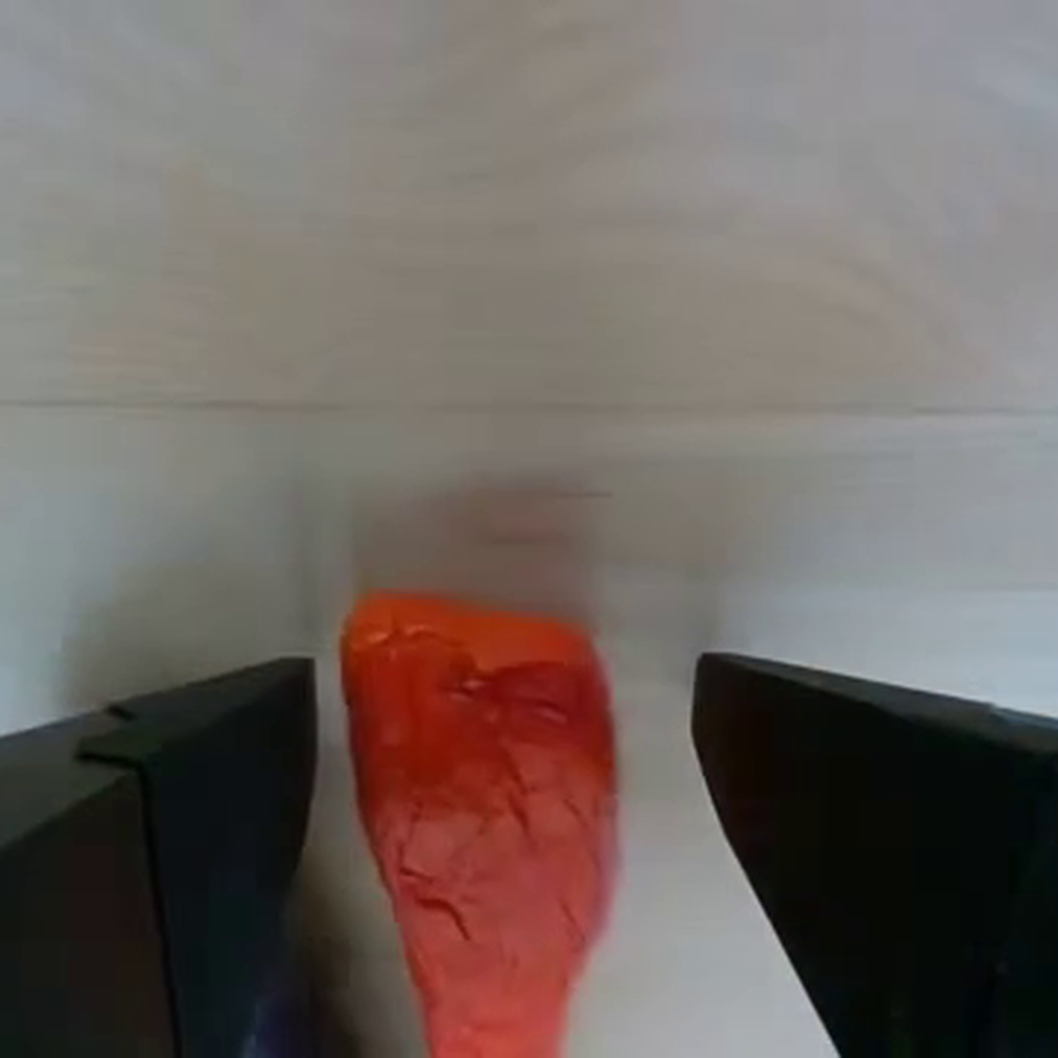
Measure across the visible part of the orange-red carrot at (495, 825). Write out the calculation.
True size ≈ 2.9 cm
Opposite edges: (362, 825), (615, 825)
Size in pixels = 615 − 362 = 253 px
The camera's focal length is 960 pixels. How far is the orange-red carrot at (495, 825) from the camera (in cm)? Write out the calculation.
Depth = focal length × true size / size in pixels = 960 × 2.9 / 253 = 11.0 cm
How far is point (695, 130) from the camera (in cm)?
7.8
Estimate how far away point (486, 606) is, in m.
0.112
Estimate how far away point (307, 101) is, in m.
0.078
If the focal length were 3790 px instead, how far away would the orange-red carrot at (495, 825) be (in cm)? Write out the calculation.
Depth = focal length × true size / size in pixels = 3790 × 2.9 / 253 = 43.4 cm
